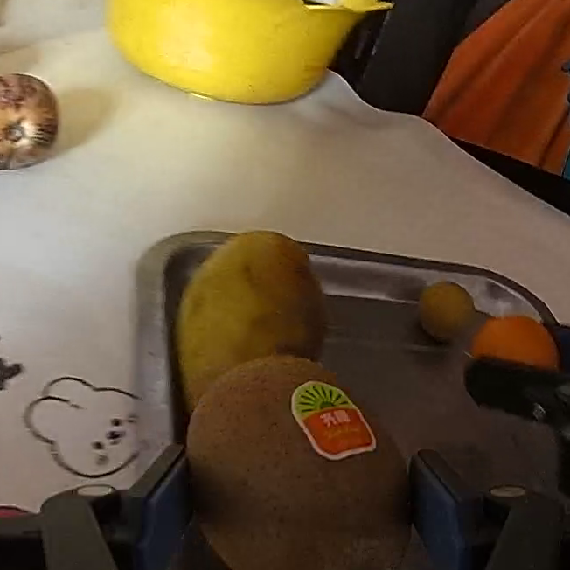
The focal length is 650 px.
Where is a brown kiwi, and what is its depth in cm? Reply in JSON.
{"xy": [307, 526], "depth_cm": 12.4}
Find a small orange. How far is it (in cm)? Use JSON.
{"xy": [506, 337], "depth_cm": 22.8}
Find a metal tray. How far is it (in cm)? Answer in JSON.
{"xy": [380, 353], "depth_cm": 27.8}
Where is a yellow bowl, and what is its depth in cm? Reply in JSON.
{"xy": [219, 37], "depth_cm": 37.8}
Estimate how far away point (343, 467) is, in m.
0.13
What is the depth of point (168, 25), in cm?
37.6
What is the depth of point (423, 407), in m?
0.26
